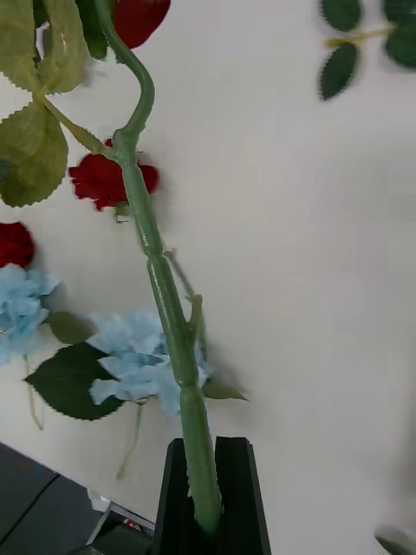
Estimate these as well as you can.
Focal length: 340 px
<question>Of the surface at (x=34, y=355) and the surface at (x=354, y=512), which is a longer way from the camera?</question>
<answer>The surface at (x=34, y=355)</answer>
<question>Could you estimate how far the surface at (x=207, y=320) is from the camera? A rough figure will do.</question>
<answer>About 0.40 m</answer>
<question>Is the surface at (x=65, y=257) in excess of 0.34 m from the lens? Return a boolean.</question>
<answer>True</answer>
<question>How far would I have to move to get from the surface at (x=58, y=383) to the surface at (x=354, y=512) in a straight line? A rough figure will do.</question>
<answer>About 0.34 m</answer>
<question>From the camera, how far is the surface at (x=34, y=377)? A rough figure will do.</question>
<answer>About 0.35 m</answer>
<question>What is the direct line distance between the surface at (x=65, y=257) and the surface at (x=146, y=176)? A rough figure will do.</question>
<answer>About 0.19 m</answer>
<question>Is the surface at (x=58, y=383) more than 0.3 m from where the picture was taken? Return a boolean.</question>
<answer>True</answer>
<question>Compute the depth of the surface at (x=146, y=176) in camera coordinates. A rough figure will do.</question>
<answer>About 0.39 m</answer>
